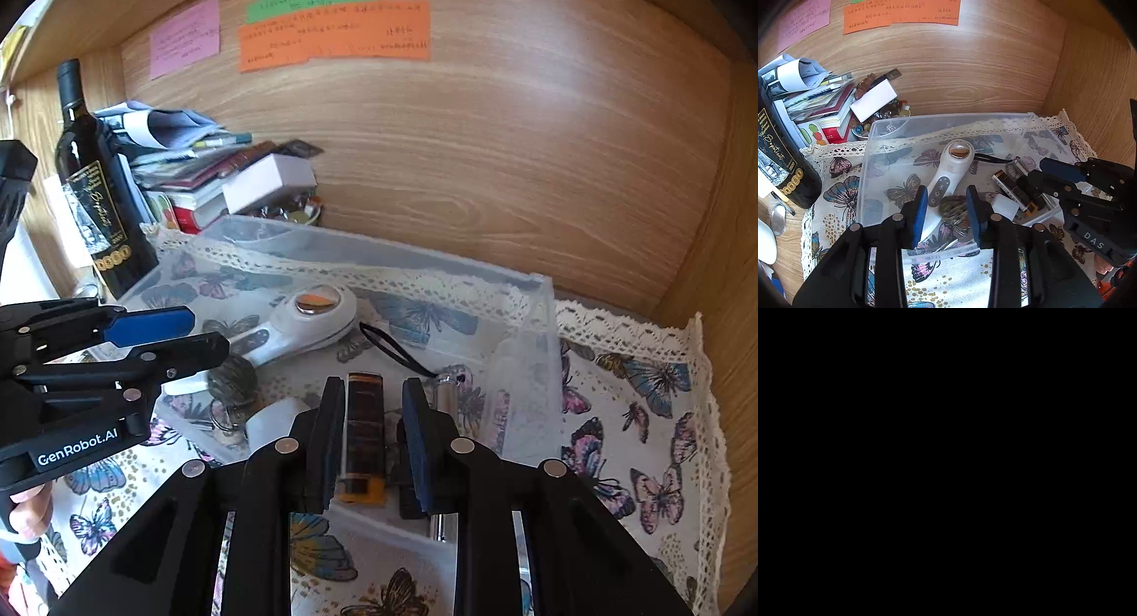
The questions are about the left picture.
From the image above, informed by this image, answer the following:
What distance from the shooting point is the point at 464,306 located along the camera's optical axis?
0.26 m

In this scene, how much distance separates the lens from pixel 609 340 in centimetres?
22.0

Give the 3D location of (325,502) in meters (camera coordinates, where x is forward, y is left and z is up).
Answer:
(0.066, 0.013, -0.049)

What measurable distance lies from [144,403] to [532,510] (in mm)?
122

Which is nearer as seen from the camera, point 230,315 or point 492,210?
point 230,315

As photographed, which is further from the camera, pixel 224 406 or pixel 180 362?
pixel 224 406

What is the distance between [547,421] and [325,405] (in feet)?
0.29

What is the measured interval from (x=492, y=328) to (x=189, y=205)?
30.7 cm

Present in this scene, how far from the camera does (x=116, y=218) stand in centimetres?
21.5

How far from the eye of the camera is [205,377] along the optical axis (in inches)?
6.94

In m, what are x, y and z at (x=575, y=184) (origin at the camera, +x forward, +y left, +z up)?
(0.231, -0.188, 0.119)

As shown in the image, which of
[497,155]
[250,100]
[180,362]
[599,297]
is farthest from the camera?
[599,297]

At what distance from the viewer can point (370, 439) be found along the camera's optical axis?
0.15 m

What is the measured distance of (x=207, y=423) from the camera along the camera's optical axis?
170mm

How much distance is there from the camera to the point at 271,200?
0.27m

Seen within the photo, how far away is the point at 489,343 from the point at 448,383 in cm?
5.8

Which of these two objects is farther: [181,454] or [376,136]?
[376,136]

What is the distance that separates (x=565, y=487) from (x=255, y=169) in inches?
12.11

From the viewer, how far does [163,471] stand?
14.0 cm

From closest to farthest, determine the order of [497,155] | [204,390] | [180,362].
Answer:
1. [180,362]
2. [204,390]
3. [497,155]

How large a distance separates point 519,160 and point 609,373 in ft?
0.68

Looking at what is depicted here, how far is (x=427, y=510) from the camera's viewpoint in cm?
6.6

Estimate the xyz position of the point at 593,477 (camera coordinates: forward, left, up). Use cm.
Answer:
(14.2, -14.3, -11.1)
